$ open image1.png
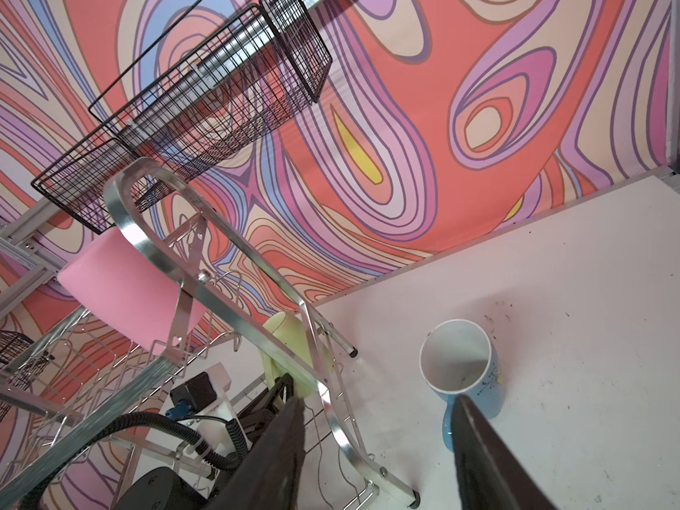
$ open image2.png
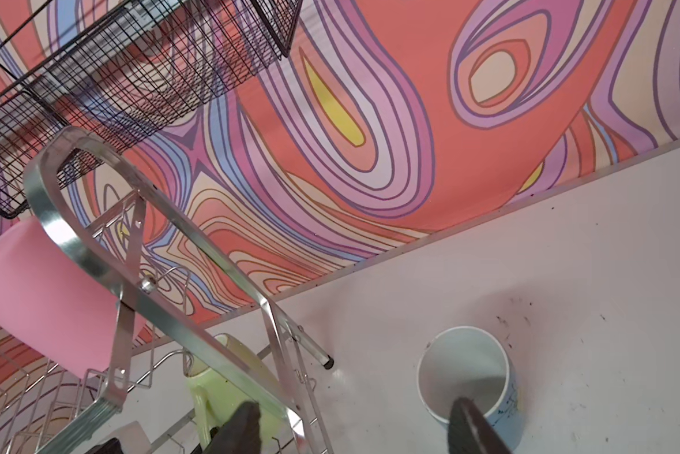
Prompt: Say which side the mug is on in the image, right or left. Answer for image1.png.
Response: right

